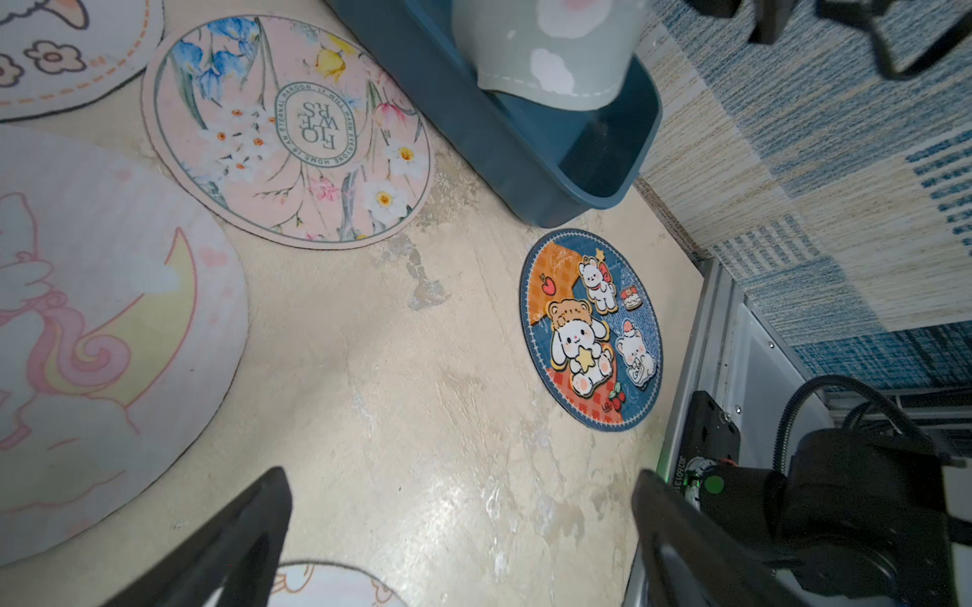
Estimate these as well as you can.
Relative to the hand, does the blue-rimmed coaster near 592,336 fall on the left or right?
right
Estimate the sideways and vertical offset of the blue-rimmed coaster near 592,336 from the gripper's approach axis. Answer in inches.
right: 4.3 inches, down: 3.2 inches
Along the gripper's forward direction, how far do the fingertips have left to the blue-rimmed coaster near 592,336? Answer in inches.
7.7 inches
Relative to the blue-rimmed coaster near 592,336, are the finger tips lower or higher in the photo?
lower
